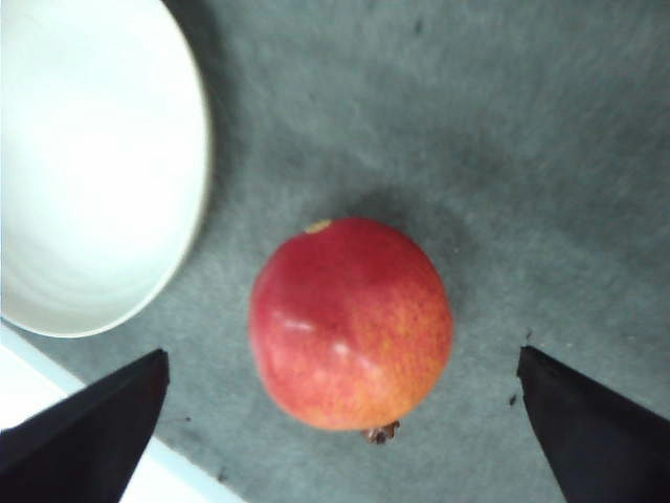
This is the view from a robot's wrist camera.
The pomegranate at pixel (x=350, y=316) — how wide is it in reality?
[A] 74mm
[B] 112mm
[A] 74mm
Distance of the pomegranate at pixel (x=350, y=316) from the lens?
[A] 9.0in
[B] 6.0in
[B] 6.0in
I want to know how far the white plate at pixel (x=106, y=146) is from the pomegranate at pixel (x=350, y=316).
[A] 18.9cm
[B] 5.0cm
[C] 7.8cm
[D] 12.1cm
[A] 18.9cm
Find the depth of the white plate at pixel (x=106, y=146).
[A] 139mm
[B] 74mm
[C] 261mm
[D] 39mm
[C] 261mm
